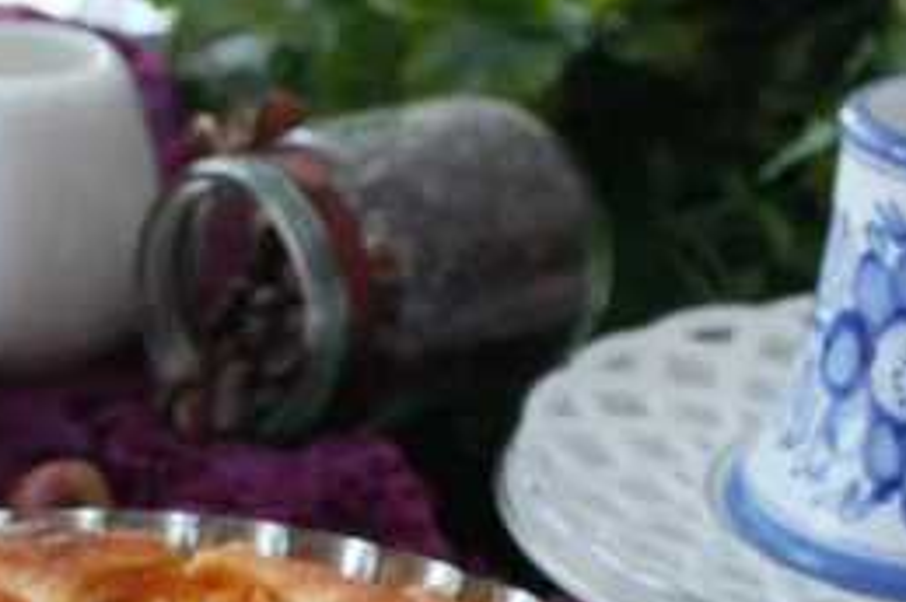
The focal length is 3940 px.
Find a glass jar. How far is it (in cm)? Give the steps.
Pixel: (369, 271)
Edges: (141, 327), (596, 211)
Size in the image = √((596 − 141)² + (327 − 211)²) = 470 px
Physical size ≈ 9.6 cm
Depth = focal length × physical size ÷ size in the image = 3940 × 9.6 ÷ 470 = 80.5 cm
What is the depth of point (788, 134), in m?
0.91
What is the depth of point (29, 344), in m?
0.84
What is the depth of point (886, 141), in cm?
67.6
